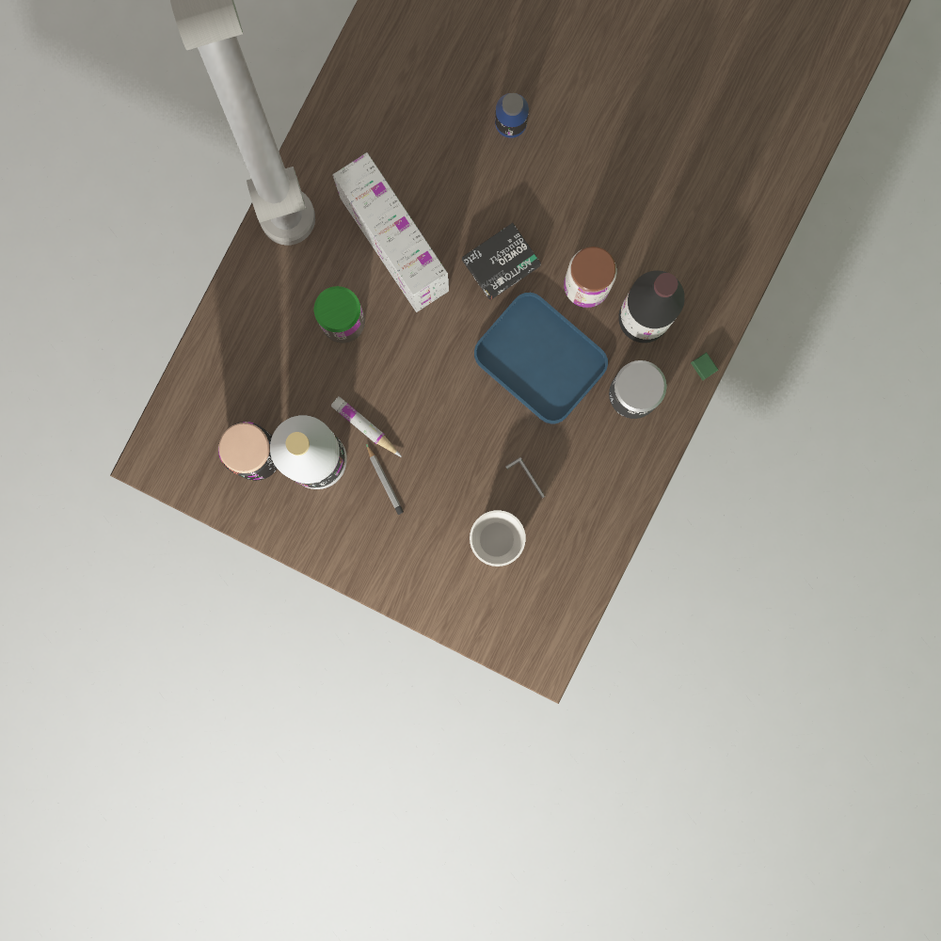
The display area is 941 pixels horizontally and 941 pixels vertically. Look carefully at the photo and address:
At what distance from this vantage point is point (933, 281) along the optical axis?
3.29 meters

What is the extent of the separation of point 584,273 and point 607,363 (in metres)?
0.17

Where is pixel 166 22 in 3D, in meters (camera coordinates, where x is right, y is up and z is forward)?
(-0.559, 0.824, 3.312)

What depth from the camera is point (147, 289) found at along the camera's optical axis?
328.2 centimetres

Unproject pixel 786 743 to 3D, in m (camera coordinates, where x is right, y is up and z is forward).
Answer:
(0.566, -0.490, 3.233)

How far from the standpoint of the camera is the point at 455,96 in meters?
2.69

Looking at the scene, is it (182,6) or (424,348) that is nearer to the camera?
(182,6)

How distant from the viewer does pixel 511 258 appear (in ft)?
8.68

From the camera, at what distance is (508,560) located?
257.6 cm

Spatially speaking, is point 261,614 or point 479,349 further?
point 261,614

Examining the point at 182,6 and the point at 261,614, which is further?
the point at 261,614

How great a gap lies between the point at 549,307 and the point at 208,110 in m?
0.97

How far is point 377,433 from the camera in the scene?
264.2 cm

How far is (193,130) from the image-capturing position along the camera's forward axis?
3300 mm

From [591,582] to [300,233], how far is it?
66.6 centimetres

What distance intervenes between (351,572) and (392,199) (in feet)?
1.80

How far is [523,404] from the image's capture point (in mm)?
2658

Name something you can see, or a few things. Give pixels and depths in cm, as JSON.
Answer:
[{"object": "bottle", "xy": [308, 452], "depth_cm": 237.0}, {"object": "pencil", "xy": [385, 481], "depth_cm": 264.7}]
